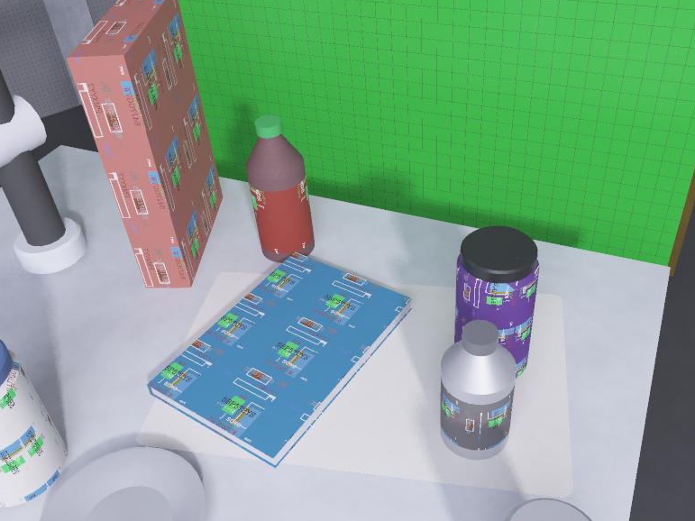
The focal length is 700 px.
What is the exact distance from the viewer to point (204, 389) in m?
0.71

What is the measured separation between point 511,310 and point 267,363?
0.851 ft

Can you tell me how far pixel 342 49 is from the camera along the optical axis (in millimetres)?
1101

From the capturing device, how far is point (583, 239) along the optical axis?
1129 mm

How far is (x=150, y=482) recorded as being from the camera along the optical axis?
64.7 cm

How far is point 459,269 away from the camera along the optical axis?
0.65 meters

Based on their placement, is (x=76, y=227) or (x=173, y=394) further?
(x=76, y=227)

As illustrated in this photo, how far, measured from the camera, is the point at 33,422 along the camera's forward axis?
617mm

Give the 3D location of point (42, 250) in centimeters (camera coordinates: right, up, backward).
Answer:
(-38.3, 1.3, -88.8)

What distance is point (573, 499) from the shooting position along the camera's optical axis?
608 mm

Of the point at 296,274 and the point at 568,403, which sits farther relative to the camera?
the point at 296,274

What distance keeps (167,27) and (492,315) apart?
18.98 inches

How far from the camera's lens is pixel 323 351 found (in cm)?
74.3

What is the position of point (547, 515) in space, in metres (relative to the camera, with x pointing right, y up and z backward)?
(0.133, -0.170, -0.468)

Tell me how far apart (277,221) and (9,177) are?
12.48 inches

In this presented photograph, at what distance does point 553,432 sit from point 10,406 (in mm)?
481

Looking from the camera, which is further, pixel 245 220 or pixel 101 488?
pixel 245 220
